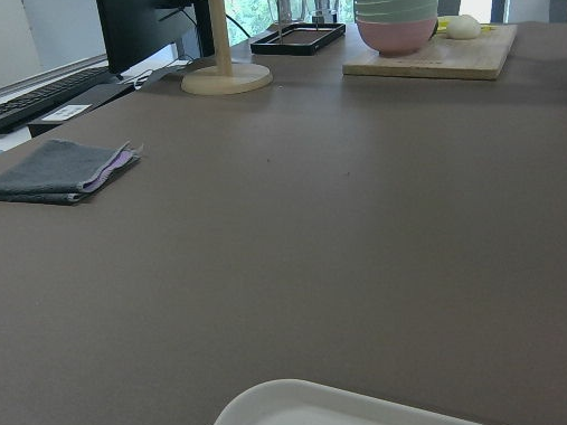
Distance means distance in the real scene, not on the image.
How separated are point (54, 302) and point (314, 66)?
65.1 cm

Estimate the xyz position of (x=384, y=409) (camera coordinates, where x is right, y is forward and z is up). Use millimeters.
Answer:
(49, 254, -96)

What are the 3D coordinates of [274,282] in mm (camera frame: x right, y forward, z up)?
(-6, 371, -50)

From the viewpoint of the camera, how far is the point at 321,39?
101.0 centimetres

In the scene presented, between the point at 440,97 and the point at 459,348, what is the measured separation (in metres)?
0.470

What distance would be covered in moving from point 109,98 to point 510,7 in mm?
1849

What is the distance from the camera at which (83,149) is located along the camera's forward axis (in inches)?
24.00

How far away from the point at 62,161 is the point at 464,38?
70.7 centimetres

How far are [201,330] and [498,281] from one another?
0.654 ft

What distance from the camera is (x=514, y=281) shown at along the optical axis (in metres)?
0.347

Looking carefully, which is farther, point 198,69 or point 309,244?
point 198,69

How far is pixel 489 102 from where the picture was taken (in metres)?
0.659

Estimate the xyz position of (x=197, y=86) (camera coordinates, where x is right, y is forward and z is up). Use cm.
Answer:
(-13.4, 81.3, 19.7)

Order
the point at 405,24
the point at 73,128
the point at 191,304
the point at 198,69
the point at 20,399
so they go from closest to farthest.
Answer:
the point at 20,399, the point at 191,304, the point at 73,128, the point at 405,24, the point at 198,69

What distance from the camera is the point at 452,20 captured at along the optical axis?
92.1 centimetres

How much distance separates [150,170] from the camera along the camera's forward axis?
56.4cm

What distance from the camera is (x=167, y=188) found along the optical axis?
521 mm

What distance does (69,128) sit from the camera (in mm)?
715

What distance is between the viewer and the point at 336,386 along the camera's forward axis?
0.284 metres

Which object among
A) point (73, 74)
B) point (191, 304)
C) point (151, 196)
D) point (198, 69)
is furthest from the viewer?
point (73, 74)

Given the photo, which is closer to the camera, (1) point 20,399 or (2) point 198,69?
(1) point 20,399

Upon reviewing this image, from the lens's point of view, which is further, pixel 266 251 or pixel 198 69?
pixel 198 69

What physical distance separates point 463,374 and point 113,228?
31.3cm
